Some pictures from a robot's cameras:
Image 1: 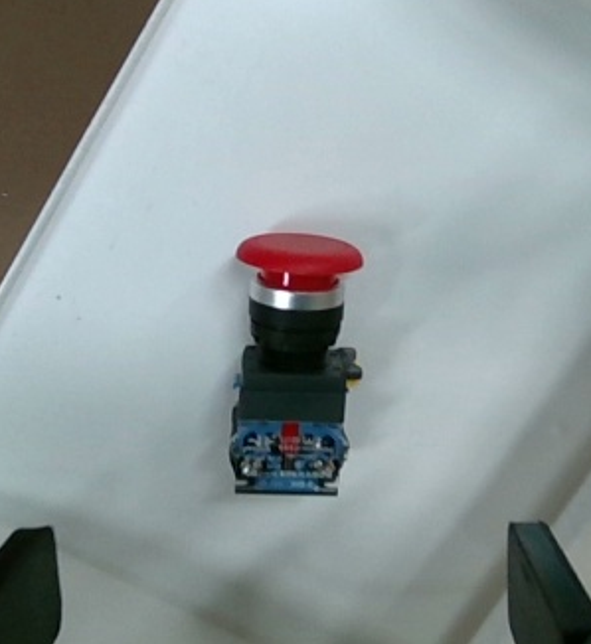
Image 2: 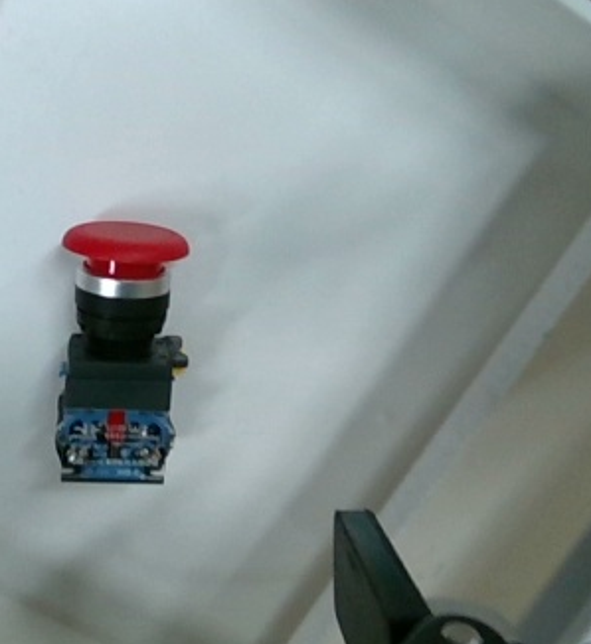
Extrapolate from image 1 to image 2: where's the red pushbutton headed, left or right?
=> left
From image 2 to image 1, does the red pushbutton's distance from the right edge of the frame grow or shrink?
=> shrink
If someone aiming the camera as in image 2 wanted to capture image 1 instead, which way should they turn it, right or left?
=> left
